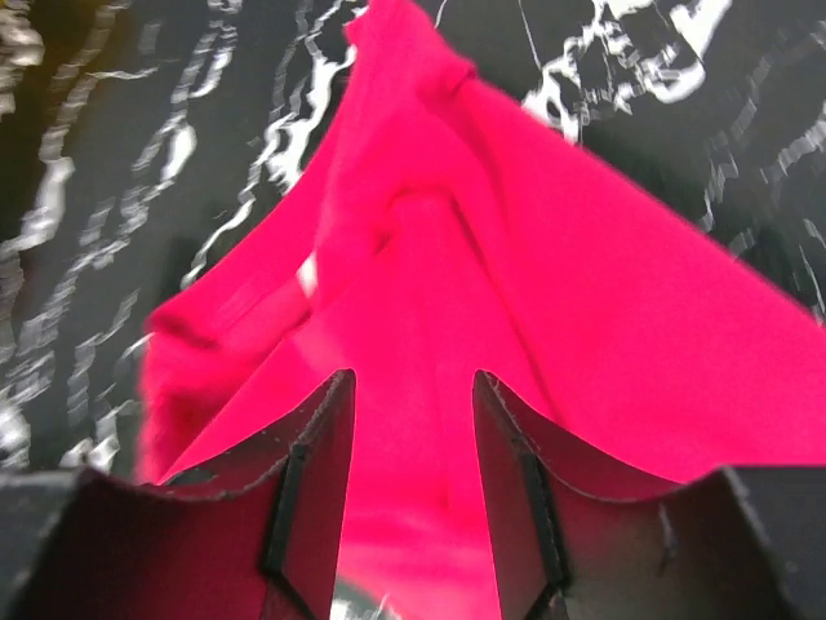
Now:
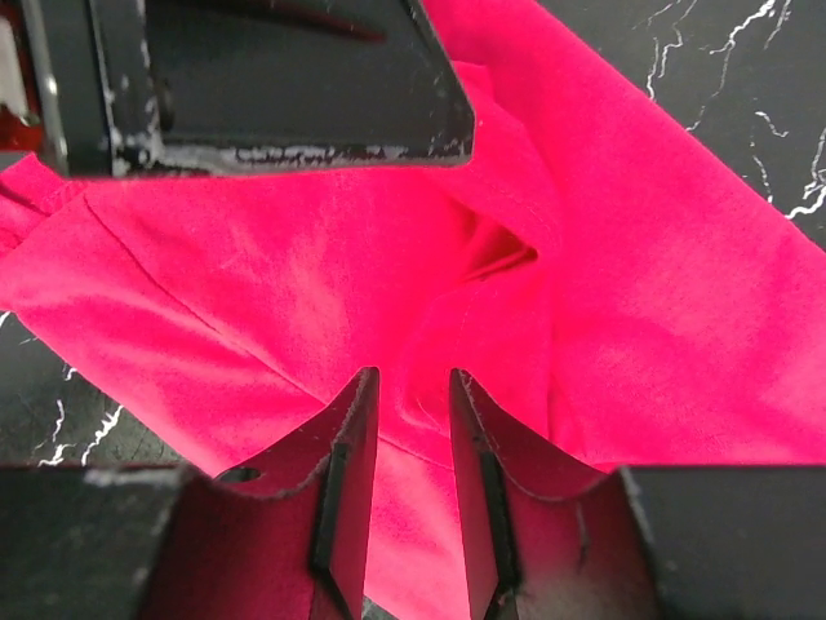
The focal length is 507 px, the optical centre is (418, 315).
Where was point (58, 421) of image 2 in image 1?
hidden
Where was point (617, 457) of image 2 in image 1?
hidden
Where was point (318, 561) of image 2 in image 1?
on the gripper
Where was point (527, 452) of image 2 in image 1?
on the gripper
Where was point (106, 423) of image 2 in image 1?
hidden
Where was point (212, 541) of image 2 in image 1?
on the gripper
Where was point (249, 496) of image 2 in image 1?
on the gripper
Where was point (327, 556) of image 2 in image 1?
on the gripper
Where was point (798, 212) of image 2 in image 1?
out of view
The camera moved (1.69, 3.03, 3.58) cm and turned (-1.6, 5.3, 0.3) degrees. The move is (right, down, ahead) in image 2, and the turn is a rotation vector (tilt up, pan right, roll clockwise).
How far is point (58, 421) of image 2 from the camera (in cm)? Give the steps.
In image 1: hidden, so can't triangulate
Depth by eye: about 22.0 cm
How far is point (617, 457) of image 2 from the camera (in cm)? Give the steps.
In image 1: hidden, so can't triangulate
Depth by eye: about 18.8 cm
